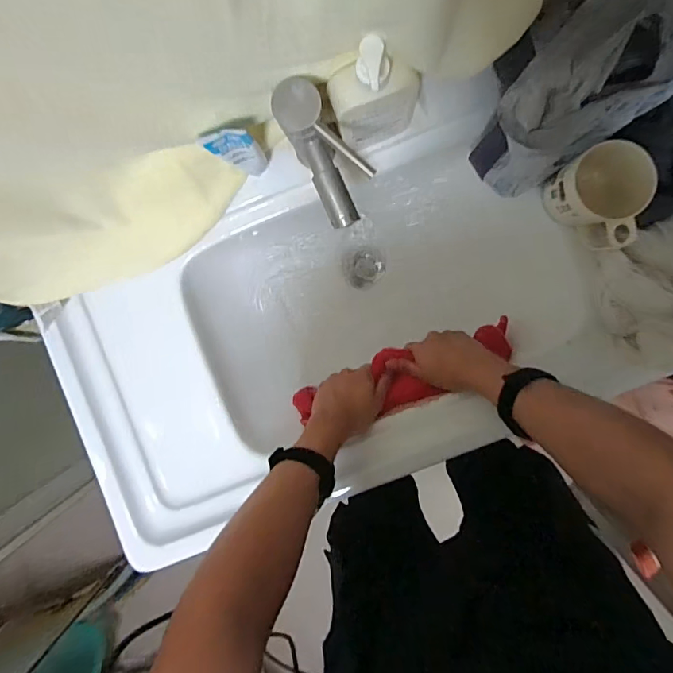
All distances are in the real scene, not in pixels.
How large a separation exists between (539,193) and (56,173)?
21.71 inches

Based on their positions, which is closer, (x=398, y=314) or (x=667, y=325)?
(x=667, y=325)

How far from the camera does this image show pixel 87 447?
61.0cm

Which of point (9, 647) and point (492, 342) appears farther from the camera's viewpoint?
point (9, 647)

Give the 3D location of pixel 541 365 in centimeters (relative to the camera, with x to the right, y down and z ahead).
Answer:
(26.7, 3.2, 61.6)

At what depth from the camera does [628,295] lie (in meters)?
0.517

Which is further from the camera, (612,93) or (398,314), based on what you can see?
(398,314)

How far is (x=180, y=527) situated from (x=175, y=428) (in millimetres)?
123

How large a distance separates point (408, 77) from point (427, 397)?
37.6 cm

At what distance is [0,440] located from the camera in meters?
1.091

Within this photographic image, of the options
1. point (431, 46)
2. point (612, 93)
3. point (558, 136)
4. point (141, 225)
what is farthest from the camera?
point (141, 225)

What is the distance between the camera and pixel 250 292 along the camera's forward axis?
26.50 inches

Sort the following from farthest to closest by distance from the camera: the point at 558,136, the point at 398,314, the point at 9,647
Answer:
1. the point at 9,647
2. the point at 398,314
3. the point at 558,136

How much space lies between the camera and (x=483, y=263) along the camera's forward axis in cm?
64.4

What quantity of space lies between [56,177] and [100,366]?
0.256 m

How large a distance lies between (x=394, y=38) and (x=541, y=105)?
0.632 ft

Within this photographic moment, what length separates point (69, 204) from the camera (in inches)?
19.30

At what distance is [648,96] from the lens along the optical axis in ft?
1.361

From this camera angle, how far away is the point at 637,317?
1.692 ft

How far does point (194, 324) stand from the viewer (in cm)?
62.0

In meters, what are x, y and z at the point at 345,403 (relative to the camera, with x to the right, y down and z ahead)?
(0.011, 0.076, 0.586)

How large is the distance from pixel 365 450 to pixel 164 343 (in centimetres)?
31.1

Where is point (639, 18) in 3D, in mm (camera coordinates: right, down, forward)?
(265, -278, 367)
